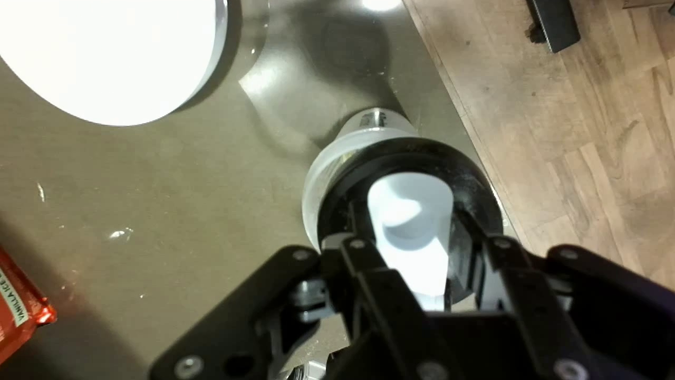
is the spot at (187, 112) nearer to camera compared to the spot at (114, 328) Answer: yes
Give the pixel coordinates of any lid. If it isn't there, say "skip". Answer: (416, 158)
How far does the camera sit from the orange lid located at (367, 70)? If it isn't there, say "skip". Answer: skip
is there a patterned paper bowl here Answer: no
